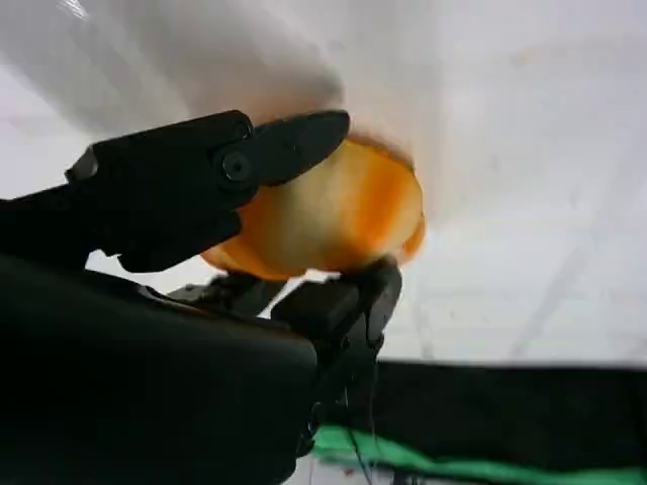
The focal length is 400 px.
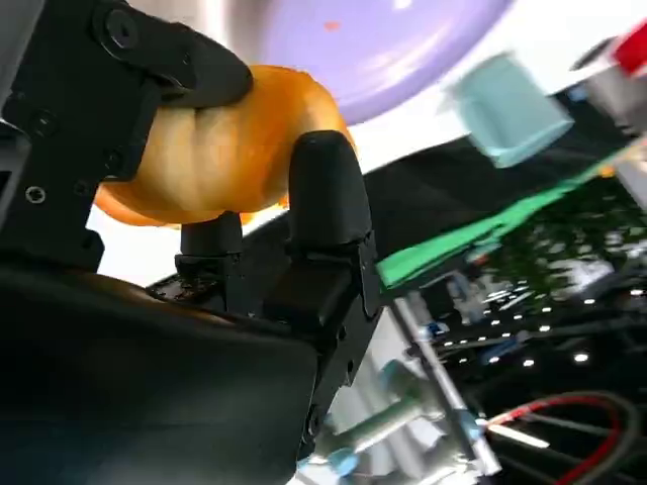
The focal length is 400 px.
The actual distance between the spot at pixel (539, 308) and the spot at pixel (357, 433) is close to 379.5 cm.
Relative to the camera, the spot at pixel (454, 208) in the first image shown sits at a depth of 19.1 cm.
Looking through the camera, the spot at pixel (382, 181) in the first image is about 14.2 cm away.
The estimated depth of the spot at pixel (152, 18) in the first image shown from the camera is 12.4 cm.
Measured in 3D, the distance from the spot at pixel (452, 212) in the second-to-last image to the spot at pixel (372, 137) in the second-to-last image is 6.4 cm.
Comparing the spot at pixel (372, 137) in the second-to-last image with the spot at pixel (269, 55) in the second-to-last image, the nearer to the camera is the spot at pixel (269, 55) in the second-to-last image.
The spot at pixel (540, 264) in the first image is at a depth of 22.7 cm.
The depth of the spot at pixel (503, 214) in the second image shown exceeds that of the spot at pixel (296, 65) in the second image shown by 65.9 cm.
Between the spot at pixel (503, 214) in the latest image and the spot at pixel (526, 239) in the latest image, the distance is 340.8 cm.
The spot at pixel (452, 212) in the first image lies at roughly 19.4 cm from the camera.
